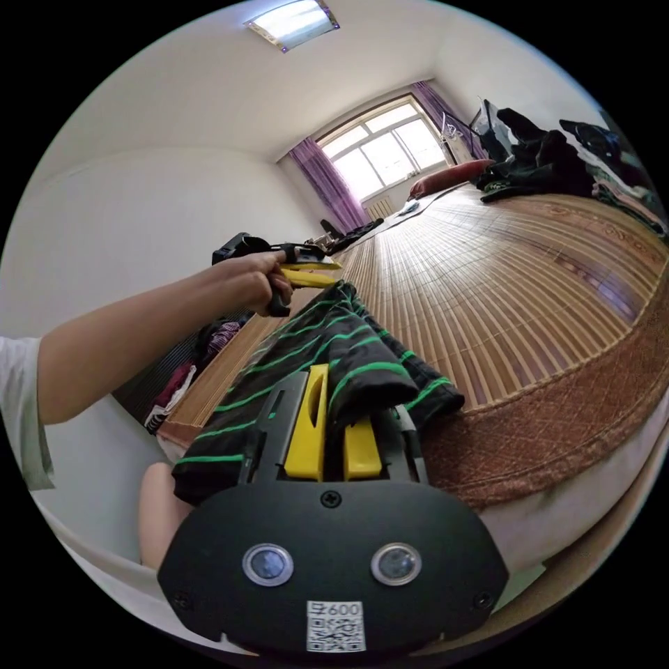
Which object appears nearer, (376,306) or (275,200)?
(376,306)

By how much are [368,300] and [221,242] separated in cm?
218.1

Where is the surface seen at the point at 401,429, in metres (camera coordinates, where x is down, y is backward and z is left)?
(0.034, -0.071, -0.028)

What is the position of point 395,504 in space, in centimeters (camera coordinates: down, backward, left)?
(4.3, -4.0, -1.7)

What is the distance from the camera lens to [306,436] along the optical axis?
69 millimetres

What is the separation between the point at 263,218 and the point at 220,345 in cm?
245.1

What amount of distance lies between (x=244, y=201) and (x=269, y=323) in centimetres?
269.8

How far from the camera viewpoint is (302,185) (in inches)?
143.14

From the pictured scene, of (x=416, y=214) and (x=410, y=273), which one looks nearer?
(x=410, y=273)

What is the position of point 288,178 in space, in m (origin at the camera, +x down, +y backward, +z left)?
(-3.809, -3.556, 1.017)

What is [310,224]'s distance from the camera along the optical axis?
12.203 feet

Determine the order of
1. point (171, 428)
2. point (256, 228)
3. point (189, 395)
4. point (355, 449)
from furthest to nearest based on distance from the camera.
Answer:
point (256, 228) > point (189, 395) > point (171, 428) > point (355, 449)

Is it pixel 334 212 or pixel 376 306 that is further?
pixel 334 212

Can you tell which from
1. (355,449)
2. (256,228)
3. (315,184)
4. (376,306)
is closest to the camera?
(355,449)

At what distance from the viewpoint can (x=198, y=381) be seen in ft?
2.525

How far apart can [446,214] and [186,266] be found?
197.0 centimetres

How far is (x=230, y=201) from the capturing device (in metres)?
2.042

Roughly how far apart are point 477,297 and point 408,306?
0.096 m

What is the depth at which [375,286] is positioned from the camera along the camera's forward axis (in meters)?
0.390

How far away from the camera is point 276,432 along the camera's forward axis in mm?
70

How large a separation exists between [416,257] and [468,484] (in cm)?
41.7

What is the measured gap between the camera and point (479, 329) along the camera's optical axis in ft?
0.490

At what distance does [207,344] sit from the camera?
107.4 centimetres
